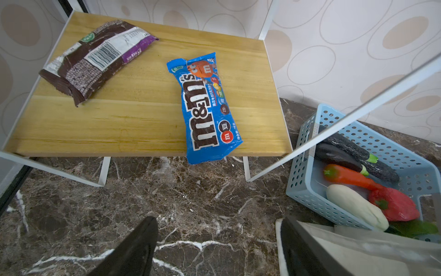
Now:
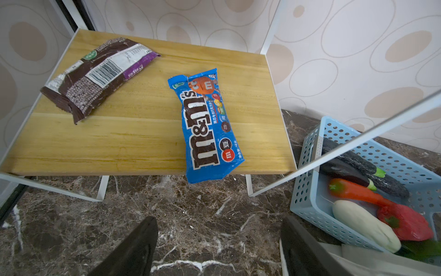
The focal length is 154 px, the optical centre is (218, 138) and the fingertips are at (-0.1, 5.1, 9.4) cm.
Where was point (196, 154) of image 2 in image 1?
[196, 135]
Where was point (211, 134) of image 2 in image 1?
[210, 117]
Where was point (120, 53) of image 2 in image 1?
[118, 36]
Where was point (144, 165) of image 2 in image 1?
[146, 146]
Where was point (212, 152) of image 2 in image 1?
[211, 134]
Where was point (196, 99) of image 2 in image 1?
[195, 82]
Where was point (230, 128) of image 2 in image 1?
[229, 111]
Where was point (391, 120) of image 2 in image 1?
[374, 100]
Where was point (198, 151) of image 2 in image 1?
[197, 133]
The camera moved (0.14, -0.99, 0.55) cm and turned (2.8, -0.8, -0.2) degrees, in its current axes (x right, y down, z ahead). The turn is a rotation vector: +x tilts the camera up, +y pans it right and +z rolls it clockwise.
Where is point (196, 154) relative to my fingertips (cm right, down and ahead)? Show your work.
Same point in image 1: (196, 135)
Lens distortion: small, but non-square pixels can throw off triangulation
Depth ≈ 15.6 cm
Right of the camera = (x - centre x) · depth / focal length = (196 - 218) · 15.6 / 154 = -2.2 cm
Down from the camera = (y - centre y) · depth / focal length = (154 - 138) · 15.6 / 154 = 1.6 cm
From the fingertips = (right, down, depth) - fingertips = (-2.2, 1.6, 15.6) - (-0.1, 5.1, 9.4) = (-2.1, -3.5, 6.2) cm
Between the fingers? no
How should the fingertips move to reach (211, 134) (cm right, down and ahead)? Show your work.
Same point in image 1: (210, 117)
Lens distortion: small
Without the rotation = (210, 117) rotated by (-2.8, 0.8, 0.2) degrees = (212, 125)
Disparity in y = 125 - 134 = -9 px, too small to triangulate
Depth ≈ 16.0 cm
Right of the camera = (x - centre x) · depth / focal length = (211 - 218) · 16.0 / 154 = -0.7 cm
Down from the camera = (y - centre y) · depth / focal length = (134 - 138) · 16.0 / 154 = -0.4 cm
From the fingertips = (right, down, depth) - fingertips = (-0.7, -0.4, 16.0) - (-0.1, 5.1, 9.4) = (-0.6, -5.5, 6.6) cm
Between the fingers? no
